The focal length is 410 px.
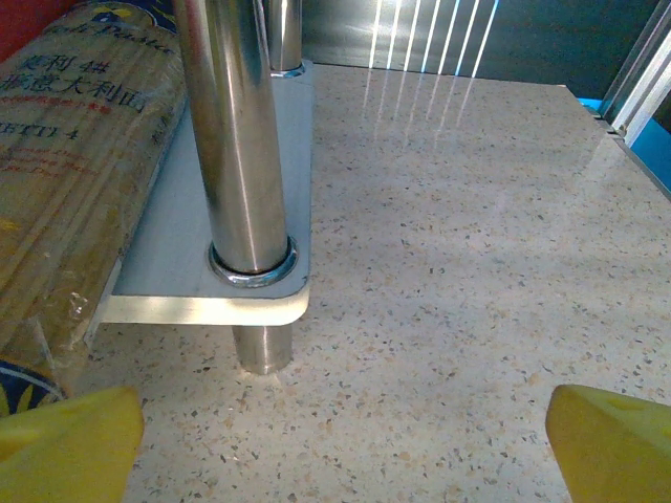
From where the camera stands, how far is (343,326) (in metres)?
0.203

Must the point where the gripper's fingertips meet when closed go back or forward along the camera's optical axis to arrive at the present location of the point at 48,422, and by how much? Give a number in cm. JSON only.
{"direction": "back", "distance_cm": 2.0}

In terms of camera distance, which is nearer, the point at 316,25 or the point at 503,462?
the point at 503,462

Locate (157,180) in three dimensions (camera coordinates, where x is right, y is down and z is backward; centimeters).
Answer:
(-7.1, -3.0, -16.2)

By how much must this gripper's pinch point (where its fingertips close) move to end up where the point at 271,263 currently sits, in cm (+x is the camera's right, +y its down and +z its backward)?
(-2.3, -3.2, -4.2)

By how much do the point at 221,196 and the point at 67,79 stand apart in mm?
99

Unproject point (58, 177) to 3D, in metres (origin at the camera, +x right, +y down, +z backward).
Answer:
(-0.083, -0.023, -0.121)

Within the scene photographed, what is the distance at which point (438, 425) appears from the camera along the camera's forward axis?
6.80 inches

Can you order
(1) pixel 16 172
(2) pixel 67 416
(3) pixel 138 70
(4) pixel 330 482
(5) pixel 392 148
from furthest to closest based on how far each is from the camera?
1. (5) pixel 392 148
2. (3) pixel 138 70
3. (4) pixel 330 482
4. (1) pixel 16 172
5. (2) pixel 67 416

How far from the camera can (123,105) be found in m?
0.156

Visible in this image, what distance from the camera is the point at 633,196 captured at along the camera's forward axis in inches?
12.03

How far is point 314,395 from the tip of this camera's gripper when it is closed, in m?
0.089

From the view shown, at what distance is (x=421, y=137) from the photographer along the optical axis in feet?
1.106

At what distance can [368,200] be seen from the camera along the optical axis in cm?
27.4

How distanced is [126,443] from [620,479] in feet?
0.316

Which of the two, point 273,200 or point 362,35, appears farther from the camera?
point 362,35

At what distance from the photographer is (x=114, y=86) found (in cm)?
16.2

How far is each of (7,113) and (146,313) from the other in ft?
0.279

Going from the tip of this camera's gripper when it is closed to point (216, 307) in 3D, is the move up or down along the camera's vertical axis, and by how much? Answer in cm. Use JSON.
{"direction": "up", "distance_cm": 1.8}

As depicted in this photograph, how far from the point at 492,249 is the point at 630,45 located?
33.8 cm

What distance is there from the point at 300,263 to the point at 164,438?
0.090 meters

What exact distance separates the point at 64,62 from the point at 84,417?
0.158m

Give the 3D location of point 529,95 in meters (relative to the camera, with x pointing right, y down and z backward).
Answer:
(0.196, -0.162, -0.413)

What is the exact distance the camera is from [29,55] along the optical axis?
0.171 meters

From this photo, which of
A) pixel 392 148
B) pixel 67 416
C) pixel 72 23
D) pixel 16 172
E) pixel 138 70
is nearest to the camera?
pixel 67 416

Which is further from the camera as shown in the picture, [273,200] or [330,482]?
[330,482]

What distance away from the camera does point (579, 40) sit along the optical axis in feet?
1.346
